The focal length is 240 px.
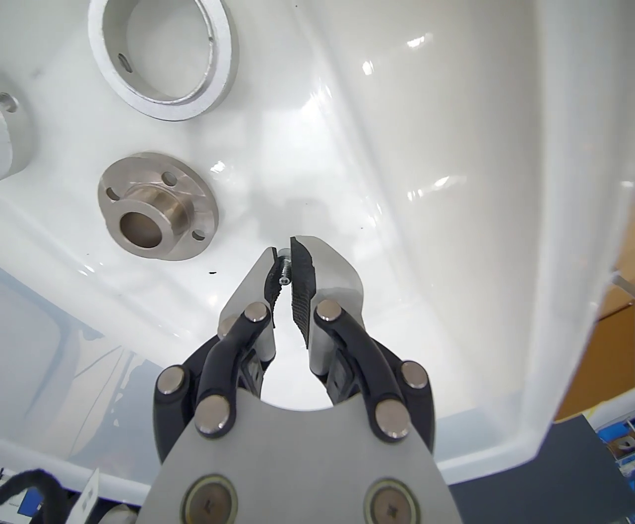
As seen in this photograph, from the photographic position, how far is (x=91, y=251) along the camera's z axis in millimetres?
138

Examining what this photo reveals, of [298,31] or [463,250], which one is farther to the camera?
[463,250]

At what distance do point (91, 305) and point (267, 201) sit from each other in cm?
15.1

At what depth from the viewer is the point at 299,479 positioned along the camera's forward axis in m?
0.048

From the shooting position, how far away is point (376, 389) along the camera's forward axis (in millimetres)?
63

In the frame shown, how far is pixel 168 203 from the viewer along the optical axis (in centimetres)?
10.4

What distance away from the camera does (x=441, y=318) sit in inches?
7.48

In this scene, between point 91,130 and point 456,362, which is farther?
point 456,362

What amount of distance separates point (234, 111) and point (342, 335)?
99mm

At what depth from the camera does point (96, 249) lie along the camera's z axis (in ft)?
0.451

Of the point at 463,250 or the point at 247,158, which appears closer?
the point at 247,158

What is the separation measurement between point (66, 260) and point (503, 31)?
0.812ft

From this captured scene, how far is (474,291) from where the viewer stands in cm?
17.0

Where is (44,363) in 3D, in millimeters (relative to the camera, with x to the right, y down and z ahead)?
(-254, 106, 218)

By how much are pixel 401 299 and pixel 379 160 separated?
0.105 metres

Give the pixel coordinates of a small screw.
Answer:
[284, 272]

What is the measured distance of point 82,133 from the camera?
101mm

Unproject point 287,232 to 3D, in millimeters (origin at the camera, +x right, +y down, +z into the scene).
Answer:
(-10, -12, 136)
